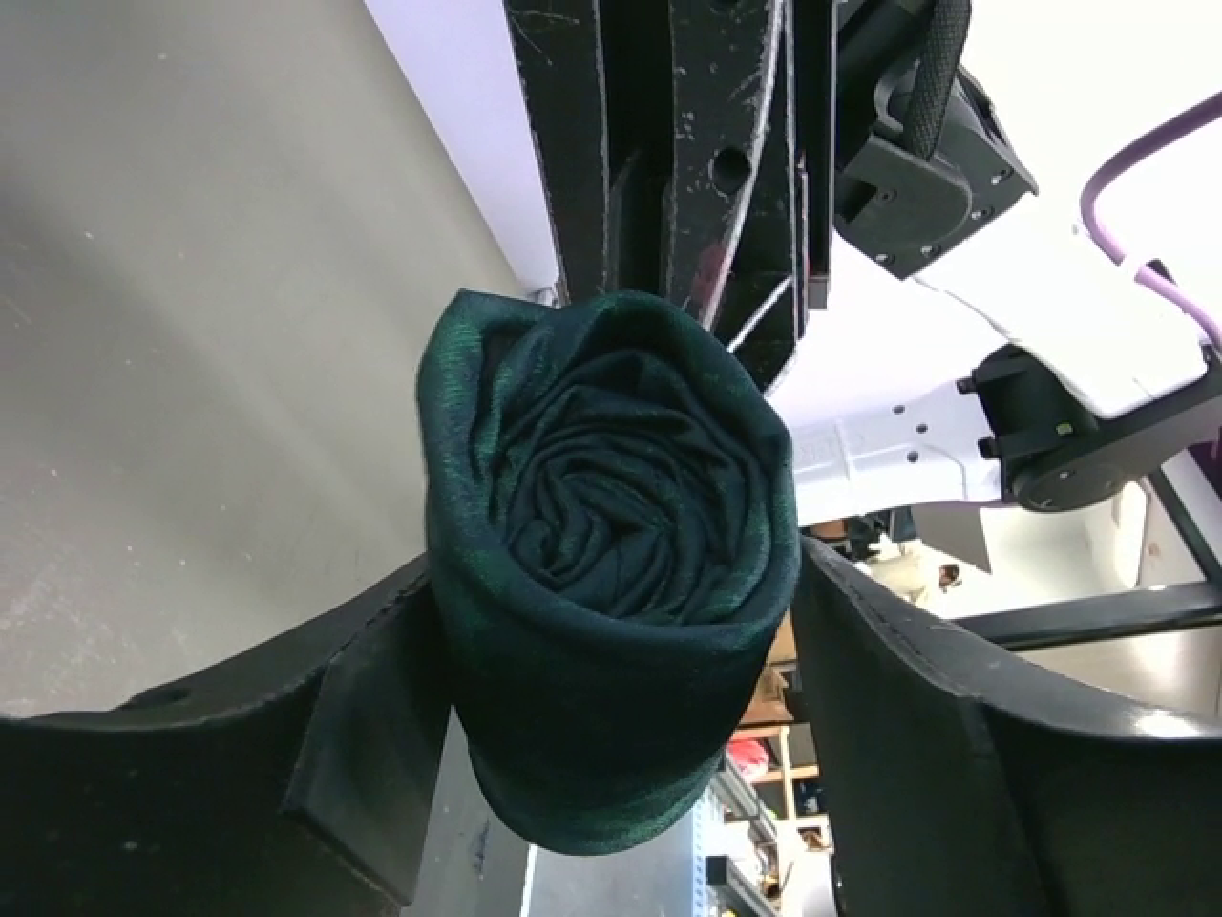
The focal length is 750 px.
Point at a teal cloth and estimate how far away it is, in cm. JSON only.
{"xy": [613, 516], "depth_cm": 11.9}
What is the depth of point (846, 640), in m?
0.11
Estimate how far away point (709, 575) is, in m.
0.11
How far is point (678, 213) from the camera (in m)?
0.16
